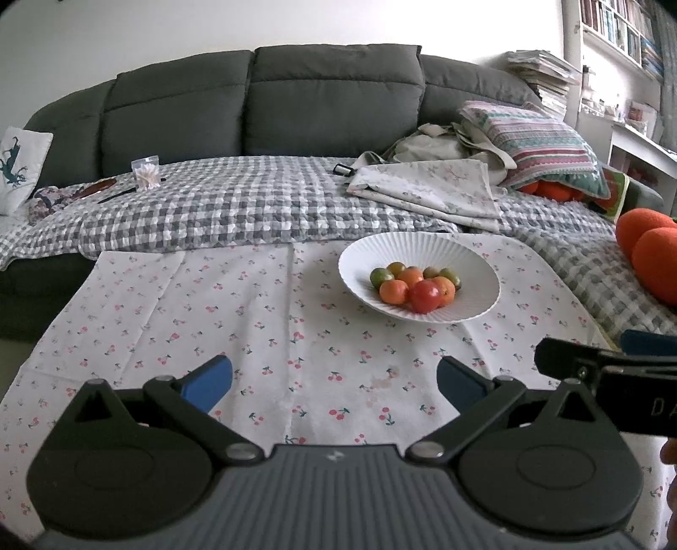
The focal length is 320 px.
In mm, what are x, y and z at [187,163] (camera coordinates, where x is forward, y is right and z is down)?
(858, -459, -377)

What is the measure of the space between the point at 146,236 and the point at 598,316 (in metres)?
0.757

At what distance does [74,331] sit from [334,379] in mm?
370

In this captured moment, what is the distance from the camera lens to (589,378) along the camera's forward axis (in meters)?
0.097

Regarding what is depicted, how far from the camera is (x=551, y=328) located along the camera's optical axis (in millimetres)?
344

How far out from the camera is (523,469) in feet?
0.155

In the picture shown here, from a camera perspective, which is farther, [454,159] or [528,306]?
[454,159]

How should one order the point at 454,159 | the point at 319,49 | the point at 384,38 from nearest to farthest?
the point at 454,159 → the point at 319,49 → the point at 384,38

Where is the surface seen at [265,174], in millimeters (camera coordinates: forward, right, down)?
(718, -166, -264)

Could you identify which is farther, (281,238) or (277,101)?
(277,101)

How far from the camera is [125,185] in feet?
2.536

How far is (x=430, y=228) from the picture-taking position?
1.744 feet

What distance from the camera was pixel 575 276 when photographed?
1.284 ft

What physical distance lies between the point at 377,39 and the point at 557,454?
1386 mm

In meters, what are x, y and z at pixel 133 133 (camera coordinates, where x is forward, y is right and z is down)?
(0.870, -0.726, -0.541)

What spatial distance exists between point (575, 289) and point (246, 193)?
600 millimetres

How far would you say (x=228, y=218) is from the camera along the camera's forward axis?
0.525m

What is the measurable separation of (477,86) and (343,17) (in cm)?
59.8

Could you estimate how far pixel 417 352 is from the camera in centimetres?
32.8

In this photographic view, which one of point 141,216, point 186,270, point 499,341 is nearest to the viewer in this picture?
point 499,341

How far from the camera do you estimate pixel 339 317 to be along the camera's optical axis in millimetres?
382

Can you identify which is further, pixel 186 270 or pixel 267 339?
pixel 186 270

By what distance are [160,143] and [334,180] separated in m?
0.692
